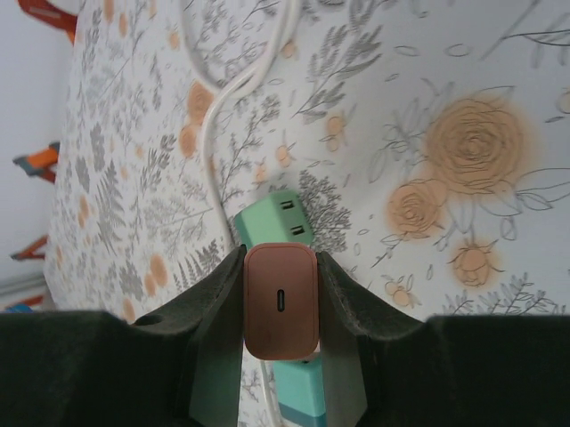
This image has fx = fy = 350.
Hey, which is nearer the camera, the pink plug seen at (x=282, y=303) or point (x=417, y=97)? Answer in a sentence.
That would be the pink plug seen at (x=282, y=303).

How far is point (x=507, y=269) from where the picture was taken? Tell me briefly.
Approximately 158 mm.

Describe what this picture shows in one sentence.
A dark gripper holds a small pinkish-brown block with a dark slot in it, above mint-green pieces and a white cord on a floral-patterned cloth.

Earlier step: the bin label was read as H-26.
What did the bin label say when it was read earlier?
The bin label was read as H-26.

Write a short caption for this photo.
A gripper holding a small pinkish block over a floral tablecloth.

